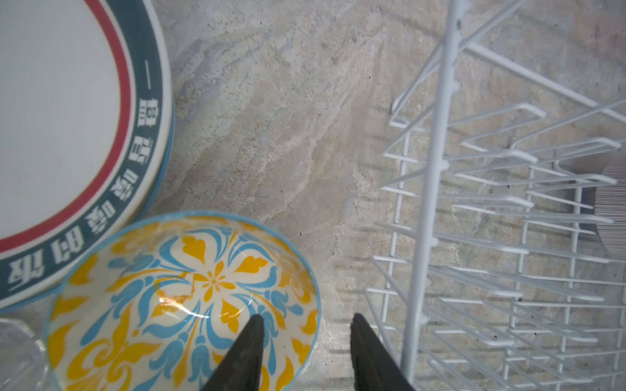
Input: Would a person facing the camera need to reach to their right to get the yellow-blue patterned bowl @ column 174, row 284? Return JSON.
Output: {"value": "yes"}
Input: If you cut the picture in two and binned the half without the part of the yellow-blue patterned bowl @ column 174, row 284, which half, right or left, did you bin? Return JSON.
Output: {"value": "right"}
